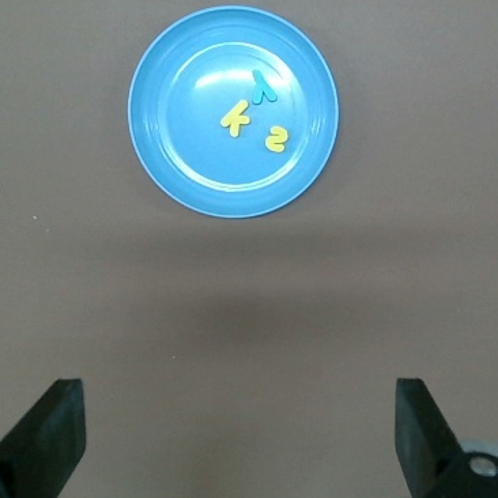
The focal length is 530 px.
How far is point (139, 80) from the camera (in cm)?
49.5
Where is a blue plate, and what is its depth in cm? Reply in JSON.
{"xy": [184, 151], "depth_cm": 51.8}
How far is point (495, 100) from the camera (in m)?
0.519
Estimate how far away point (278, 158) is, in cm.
51.9
